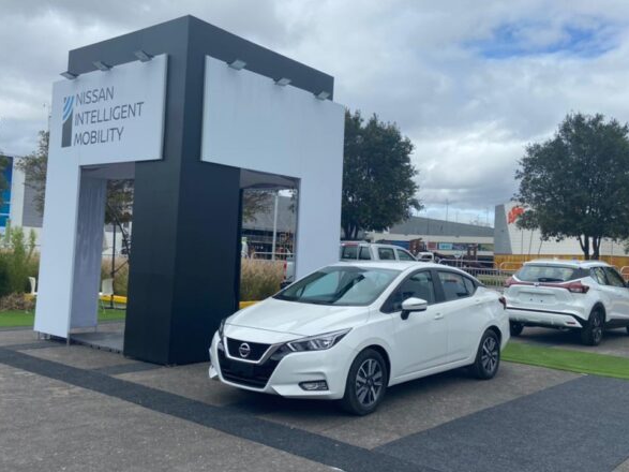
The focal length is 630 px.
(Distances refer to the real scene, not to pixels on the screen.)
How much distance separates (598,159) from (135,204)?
94.3 feet

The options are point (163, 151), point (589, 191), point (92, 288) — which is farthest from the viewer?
point (589, 191)

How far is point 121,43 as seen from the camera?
411 inches

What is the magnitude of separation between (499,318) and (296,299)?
3.22 m

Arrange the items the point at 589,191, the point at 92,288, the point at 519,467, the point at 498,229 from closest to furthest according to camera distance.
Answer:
the point at 519,467 → the point at 92,288 → the point at 589,191 → the point at 498,229

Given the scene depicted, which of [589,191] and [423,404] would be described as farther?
[589,191]

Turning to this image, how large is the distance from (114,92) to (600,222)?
93.6 feet

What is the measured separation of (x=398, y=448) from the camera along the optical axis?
226 inches

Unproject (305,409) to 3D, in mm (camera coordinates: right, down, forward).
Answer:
(-94, 1919, 7040)

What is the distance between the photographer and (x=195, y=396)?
751 centimetres

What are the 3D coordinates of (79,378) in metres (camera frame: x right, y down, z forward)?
(-3.07, 1.86, 8.38)

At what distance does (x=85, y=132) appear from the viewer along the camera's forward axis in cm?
1081

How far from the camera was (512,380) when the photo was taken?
903 cm

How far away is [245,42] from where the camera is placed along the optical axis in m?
10.3

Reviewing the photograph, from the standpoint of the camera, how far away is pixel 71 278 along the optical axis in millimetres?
10989

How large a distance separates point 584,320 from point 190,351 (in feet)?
24.9

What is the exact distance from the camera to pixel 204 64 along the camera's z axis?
954 centimetres

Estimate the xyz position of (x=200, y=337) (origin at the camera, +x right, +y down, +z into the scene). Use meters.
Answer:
(-1.70, 1.52, 9.58)

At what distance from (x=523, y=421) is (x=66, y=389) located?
17.5ft

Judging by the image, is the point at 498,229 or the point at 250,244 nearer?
the point at 250,244

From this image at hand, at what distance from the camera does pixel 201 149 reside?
945 cm

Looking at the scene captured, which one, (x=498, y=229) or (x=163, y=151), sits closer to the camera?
(x=163, y=151)

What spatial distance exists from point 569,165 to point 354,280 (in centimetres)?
2827
